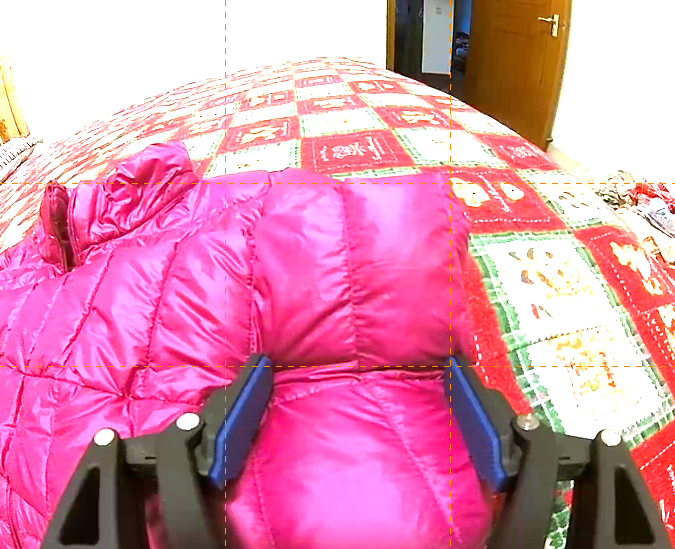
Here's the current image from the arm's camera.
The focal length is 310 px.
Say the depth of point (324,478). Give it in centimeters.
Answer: Approximately 7.7 centimetres.
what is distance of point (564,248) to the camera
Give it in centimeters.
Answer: Estimated at 15.7 centimetres.
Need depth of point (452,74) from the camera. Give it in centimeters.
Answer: Roughly 298.6 centimetres from the viewpoint.
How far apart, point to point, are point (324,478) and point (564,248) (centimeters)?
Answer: ~18.2 centimetres
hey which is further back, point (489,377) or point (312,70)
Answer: The more distant is point (312,70).
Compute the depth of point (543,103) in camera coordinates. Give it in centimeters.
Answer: Point (543,103) sits about 133.4 centimetres away.
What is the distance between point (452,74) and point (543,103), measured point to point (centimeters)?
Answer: About 214.9 centimetres, straight-line.
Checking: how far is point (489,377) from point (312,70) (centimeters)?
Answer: Somewhere around 74.1 centimetres.
